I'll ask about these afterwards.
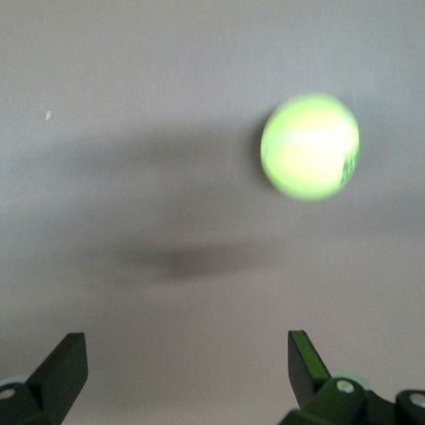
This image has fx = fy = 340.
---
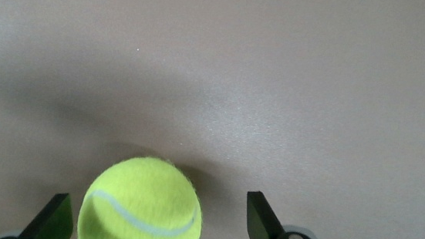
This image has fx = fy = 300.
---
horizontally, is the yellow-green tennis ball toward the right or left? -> Left
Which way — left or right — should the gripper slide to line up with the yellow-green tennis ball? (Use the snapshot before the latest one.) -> Right
